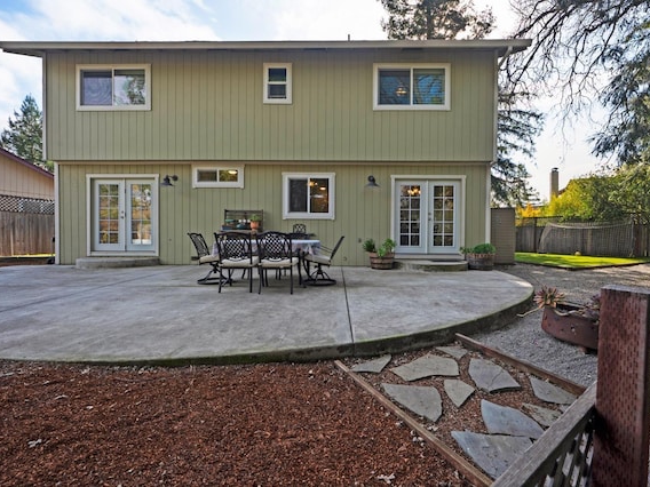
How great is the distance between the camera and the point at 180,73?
785cm

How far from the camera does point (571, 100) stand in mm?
6747

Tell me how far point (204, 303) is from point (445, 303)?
2.61m

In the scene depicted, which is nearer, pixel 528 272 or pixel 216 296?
pixel 216 296

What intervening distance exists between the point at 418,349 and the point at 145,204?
24.4 ft

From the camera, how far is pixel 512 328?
3407 millimetres

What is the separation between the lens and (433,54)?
24.6 feet

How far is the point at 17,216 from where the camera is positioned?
35.4ft

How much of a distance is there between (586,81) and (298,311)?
694 centimetres

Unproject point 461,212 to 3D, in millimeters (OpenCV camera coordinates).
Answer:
(2980, -684, 7704)

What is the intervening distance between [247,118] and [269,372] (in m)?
6.64

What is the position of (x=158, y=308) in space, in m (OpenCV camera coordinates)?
(-1.72, 0.67, 3.77)

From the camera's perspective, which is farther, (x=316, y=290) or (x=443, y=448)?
(x=316, y=290)

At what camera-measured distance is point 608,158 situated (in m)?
6.14

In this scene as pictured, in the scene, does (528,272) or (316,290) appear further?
(528,272)

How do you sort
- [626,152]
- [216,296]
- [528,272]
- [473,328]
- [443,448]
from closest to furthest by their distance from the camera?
1. [443,448]
2. [473,328]
3. [216,296]
4. [626,152]
5. [528,272]

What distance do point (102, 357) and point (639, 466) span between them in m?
2.77

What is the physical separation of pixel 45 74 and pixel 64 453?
361 inches

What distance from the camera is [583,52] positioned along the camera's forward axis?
6301 millimetres

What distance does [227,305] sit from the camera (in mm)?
3846

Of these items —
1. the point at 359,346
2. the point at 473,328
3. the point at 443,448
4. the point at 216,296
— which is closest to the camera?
the point at 443,448

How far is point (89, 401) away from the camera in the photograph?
6.46 ft

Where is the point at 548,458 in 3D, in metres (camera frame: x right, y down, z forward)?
(0.48, 0.46, 0.75)
